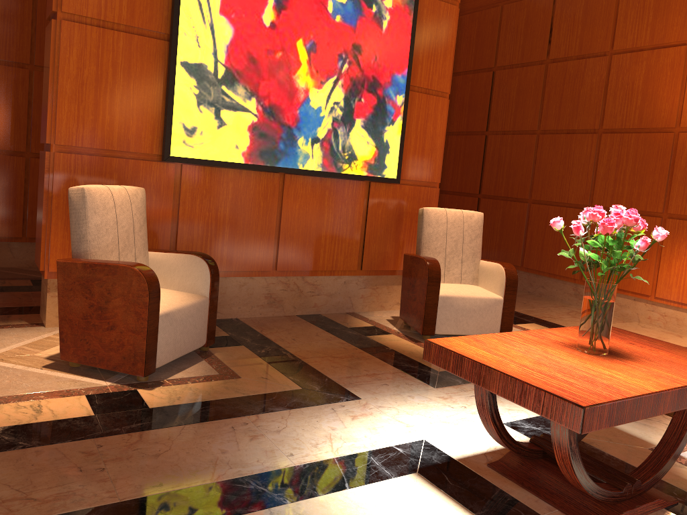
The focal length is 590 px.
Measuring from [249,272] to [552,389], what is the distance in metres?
2.98

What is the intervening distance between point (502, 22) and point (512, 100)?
1.03m

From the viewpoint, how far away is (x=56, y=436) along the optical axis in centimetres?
237

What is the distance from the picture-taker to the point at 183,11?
3914 millimetres

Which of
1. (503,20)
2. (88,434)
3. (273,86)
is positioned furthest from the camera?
(503,20)

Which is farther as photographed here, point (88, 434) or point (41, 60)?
point (41, 60)

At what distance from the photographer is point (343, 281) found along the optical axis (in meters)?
5.00

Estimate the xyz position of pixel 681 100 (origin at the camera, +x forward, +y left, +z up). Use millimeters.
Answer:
(5519, -3142, 1233)

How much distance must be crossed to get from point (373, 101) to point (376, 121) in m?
0.16

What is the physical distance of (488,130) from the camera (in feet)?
24.7

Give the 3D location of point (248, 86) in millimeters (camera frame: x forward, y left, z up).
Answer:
(4223, 674, 1044)

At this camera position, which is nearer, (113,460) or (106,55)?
(113,460)

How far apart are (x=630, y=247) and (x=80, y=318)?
8.57 feet

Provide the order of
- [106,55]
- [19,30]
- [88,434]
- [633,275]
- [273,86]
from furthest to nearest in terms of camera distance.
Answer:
[633,275] → [19,30] → [273,86] → [106,55] → [88,434]

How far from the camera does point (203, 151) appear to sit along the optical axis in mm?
4108

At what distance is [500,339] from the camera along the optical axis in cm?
245

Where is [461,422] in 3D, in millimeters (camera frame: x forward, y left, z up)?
(2917, -581, -925)

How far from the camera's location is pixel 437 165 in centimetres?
533

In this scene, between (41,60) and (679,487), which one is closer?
(679,487)

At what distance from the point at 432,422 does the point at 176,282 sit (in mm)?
1723

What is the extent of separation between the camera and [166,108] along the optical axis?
396 cm

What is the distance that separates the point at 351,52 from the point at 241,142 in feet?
3.81

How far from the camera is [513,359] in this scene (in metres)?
2.17
